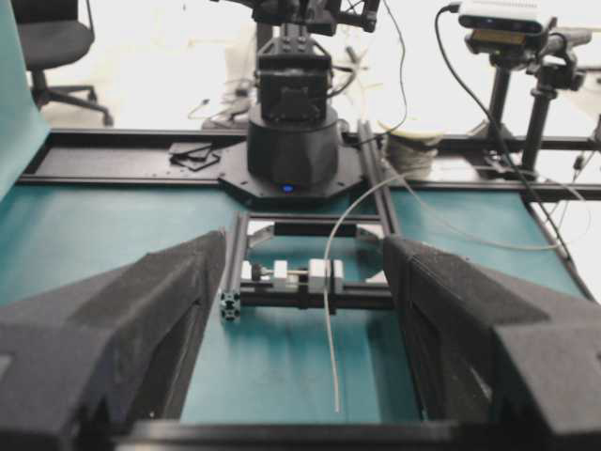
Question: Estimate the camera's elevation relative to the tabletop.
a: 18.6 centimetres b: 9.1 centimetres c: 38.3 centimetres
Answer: c

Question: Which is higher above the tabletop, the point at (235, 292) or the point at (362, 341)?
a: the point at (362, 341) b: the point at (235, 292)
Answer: b

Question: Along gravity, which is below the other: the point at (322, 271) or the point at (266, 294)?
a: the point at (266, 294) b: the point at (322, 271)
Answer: a

